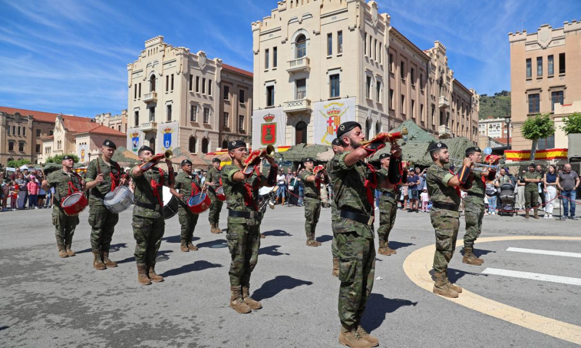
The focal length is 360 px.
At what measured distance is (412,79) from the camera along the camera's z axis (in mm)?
40625

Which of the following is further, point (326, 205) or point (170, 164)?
point (326, 205)

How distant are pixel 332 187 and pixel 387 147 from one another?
20.3m

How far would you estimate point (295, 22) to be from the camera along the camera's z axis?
3309cm

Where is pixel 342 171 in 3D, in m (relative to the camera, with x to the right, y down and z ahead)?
(0.55, -0.02, 3.80)

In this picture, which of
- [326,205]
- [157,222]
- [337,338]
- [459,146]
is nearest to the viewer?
[337,338]

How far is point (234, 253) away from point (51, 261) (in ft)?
16.2

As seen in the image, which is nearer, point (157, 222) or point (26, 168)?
point (157, 222)

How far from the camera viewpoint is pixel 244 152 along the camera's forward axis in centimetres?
507

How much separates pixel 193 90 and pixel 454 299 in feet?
141

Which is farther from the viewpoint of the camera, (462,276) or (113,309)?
(462,276)

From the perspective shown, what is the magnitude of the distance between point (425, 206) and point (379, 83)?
19079 millimetres

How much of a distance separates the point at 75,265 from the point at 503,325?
727 centimetres

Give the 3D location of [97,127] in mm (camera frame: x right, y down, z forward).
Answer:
(-32868, -7959, 60781)

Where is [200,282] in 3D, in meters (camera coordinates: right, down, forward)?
(-1.46, 1.78, 5.80)

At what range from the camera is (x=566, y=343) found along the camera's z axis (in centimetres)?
365

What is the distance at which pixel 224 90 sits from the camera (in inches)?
1875

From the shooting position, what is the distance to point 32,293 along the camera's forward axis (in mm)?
5301

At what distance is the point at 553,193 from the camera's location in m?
14.6

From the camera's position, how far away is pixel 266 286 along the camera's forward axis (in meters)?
5.59

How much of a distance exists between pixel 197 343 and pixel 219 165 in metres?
7.14

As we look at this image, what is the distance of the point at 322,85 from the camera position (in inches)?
1254

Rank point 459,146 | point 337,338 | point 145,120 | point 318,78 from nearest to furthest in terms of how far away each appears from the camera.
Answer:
point 337,338 < point 459,146 < point 318,78 < point 145,120
